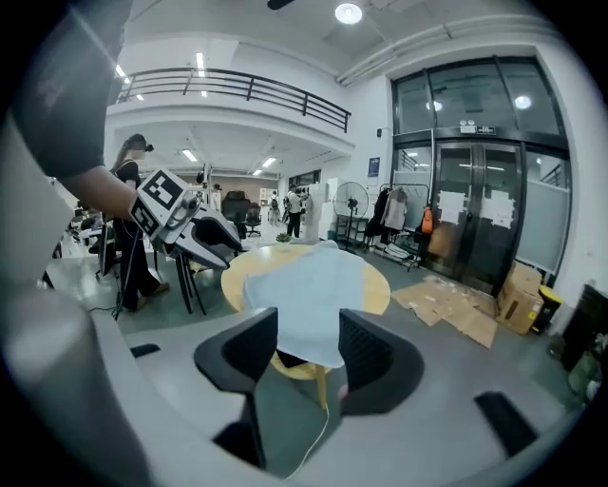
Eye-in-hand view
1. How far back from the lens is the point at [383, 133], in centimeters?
about 253.8cm
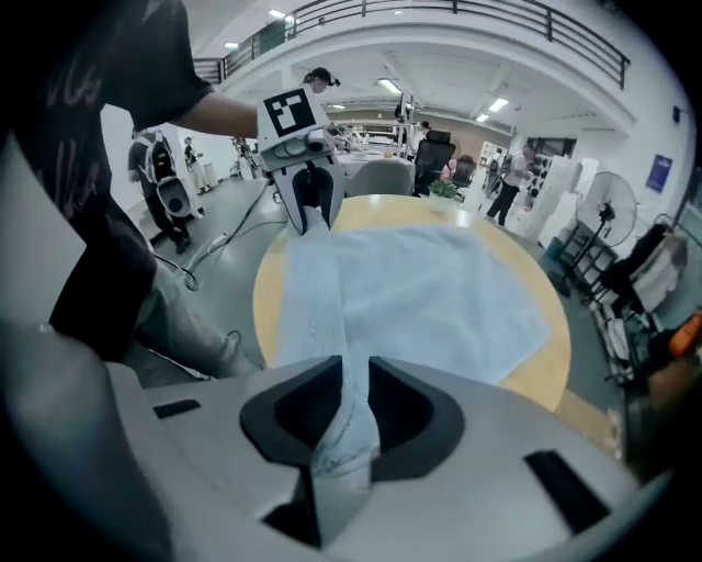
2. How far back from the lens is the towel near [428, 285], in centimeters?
about 22.1cm
